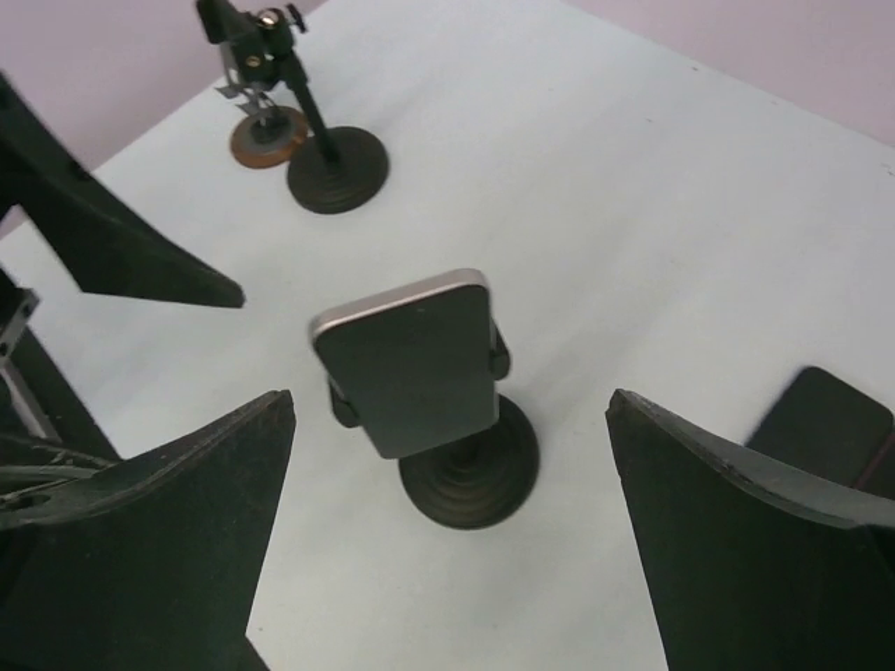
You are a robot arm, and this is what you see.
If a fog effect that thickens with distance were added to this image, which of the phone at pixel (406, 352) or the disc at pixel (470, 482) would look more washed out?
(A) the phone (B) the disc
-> B
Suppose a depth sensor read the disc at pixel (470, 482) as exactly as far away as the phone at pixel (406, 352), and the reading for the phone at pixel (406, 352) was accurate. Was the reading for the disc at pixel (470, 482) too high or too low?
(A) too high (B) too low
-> B
